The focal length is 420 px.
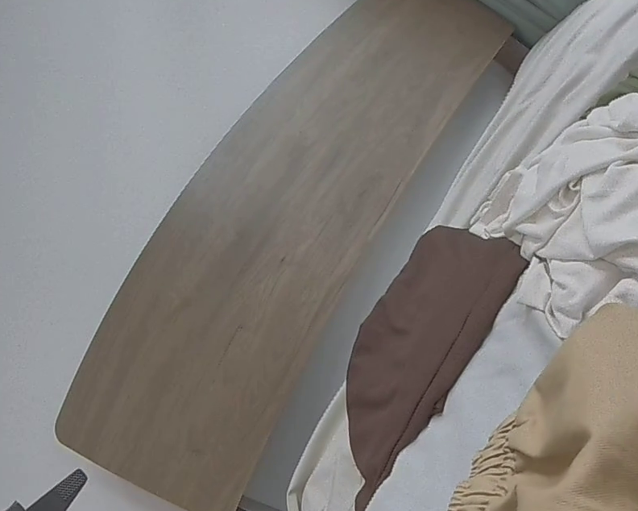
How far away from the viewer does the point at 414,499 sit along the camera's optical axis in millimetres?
293

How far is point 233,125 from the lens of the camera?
977 mm

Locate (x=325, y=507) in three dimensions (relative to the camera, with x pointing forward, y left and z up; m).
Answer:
(0.573, 0.012, -0.373)

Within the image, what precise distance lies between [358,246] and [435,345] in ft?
1.768

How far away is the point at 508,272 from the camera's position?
0.343 metres

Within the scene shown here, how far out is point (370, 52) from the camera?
1.070 meters

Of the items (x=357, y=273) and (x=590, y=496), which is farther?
(x=357, y=273)

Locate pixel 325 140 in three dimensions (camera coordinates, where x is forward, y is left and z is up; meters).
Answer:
(0.976, -0.006, 0.254)

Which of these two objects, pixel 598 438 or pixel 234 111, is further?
pixel 234 111

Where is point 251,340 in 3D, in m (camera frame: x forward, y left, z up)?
(0.830, 0.133, -0.158)

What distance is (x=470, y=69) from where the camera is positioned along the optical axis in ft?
3.571

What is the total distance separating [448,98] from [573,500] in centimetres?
110.7

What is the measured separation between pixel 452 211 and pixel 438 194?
239 mm

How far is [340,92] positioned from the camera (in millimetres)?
1022

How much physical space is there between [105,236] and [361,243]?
0.536m

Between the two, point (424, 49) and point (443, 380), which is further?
point (424, 49)

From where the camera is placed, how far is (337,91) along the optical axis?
1.021 meters

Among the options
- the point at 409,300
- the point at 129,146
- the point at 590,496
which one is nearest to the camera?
the point at 590,496

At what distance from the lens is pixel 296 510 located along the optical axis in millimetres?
666

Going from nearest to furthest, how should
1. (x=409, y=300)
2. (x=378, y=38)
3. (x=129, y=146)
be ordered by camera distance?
(x=409, y=300), (x=129, y=146), (x=378, y=38)

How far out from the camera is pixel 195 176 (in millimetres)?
932

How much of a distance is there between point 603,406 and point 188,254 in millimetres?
853

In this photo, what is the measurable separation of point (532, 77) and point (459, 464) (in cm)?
92.9
